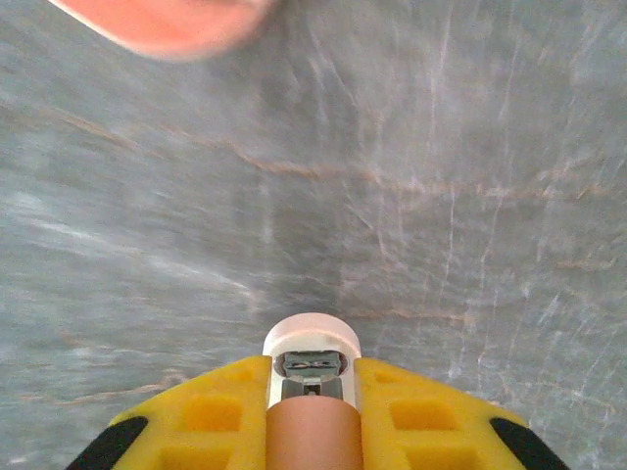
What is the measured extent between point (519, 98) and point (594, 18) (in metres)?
0.03

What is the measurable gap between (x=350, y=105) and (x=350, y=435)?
9.0cm

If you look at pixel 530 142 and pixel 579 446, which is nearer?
pixel 530 142

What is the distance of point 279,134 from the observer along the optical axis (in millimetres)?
120

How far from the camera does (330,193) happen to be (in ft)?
0.41

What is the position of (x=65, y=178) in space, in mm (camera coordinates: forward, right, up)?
(123, -82, 17)

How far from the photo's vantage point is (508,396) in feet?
0.51

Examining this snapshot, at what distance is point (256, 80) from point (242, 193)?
0.115ft

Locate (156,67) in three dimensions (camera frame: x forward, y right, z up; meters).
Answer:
(0.113, -0.048, 0.049)

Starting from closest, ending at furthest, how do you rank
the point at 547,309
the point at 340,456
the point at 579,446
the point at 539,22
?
the point at 340,456 < the point at 539,22 < the point at 547,309 < the point at 579,446

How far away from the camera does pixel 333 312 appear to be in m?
0.14

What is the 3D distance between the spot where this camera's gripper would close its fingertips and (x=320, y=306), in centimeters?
4.7

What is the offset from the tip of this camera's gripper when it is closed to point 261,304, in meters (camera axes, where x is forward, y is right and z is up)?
(0.045, -0.021, 0.009)

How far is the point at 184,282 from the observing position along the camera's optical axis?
13.5cm

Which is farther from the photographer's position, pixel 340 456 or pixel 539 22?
pixel 539 22

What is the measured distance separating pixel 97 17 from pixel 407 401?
0.309ft

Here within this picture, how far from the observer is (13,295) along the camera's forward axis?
135 mm

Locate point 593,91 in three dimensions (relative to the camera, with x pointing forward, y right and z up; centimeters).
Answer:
(11.8, 8.6, 4.4)

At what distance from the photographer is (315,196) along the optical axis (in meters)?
0.13

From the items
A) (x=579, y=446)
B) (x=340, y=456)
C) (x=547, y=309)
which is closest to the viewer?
(x=340, y=456)

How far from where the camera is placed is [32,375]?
0.15 m

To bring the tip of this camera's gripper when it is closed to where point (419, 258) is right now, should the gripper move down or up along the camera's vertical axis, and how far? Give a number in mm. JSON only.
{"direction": "up", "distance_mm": 26}

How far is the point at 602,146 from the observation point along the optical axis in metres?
0.12

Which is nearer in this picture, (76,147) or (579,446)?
(76,147)

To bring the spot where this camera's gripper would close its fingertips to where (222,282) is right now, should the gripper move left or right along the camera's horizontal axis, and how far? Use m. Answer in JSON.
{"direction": "left", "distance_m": 0.034}
